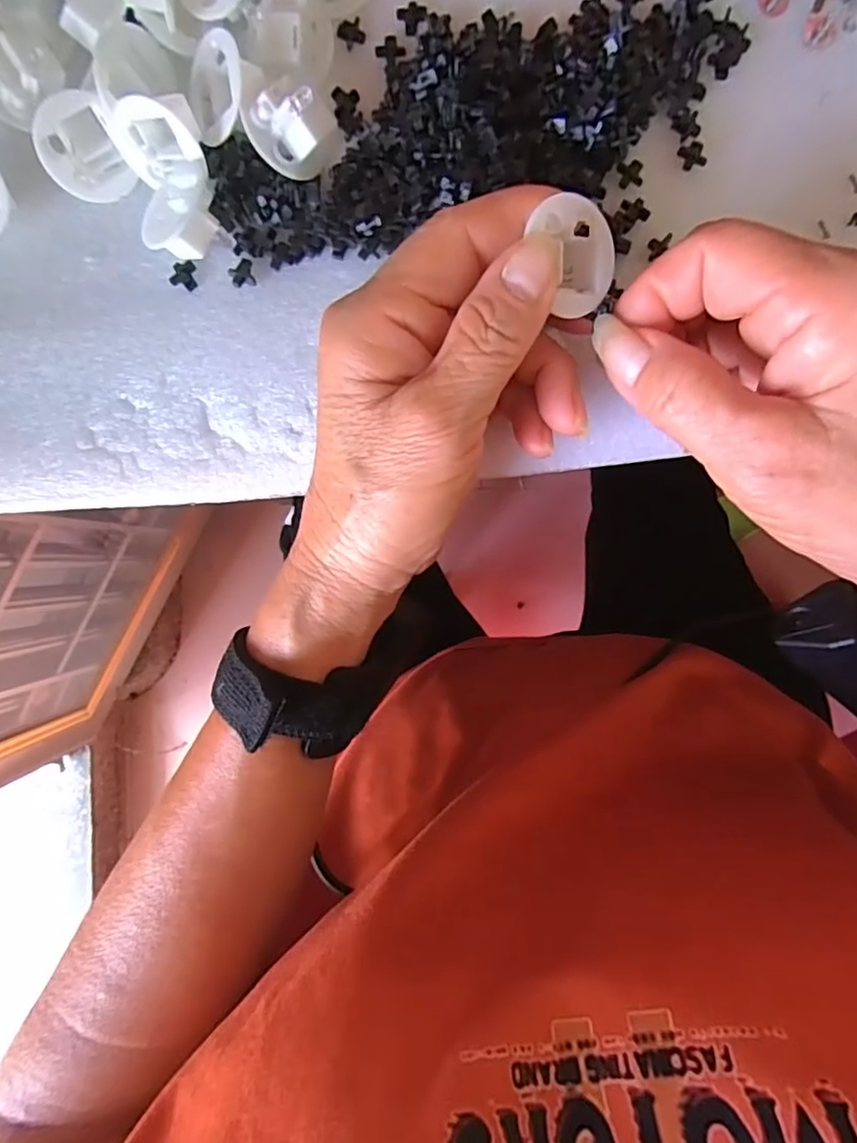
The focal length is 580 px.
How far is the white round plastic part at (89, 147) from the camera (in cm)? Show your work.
Edges: (52, 95), (108, 204)
Real size: about 4.4 cm
Apparent size = sqrt((108 - 52)^2 + (204 - 95)^2) = 123 px
Depth = focal length * real size / apparent size = 580 * 4.4 / 123 = 20.7 cm
